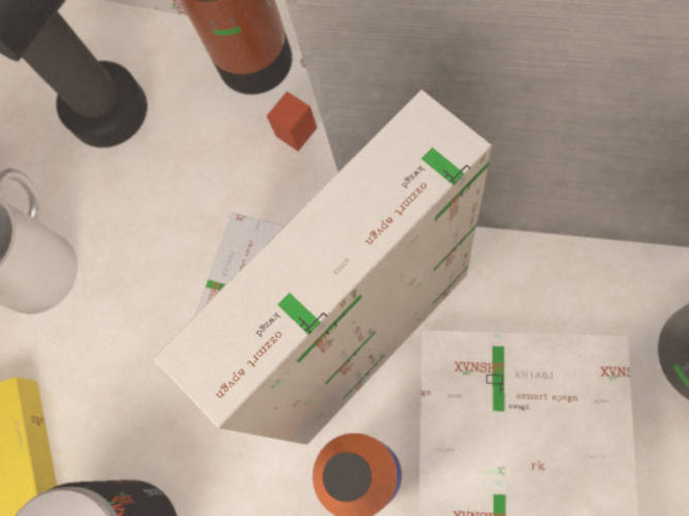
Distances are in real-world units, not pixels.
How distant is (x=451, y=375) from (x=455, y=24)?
31.9 cm

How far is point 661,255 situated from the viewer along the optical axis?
63.0cm

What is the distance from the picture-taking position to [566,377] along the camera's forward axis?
58.7 cm

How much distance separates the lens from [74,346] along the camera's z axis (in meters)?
0.666

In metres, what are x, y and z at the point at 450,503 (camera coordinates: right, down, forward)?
(0.083, 0.193, 0.571)

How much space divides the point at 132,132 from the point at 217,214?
12.1 cm

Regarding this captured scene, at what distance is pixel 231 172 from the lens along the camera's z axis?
0.697 m

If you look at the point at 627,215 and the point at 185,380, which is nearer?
the point at 185,380

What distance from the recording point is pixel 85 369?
2.163 ft

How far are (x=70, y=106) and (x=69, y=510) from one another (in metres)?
0.379

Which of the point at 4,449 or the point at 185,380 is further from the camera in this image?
the point at 4,449

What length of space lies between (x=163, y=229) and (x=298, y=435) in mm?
251

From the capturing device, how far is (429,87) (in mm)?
428

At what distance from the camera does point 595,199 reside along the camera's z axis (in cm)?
55.5

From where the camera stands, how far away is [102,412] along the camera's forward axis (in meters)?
0.646

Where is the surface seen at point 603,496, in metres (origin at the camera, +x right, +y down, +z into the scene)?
(0.200, 0.184, 0.560)

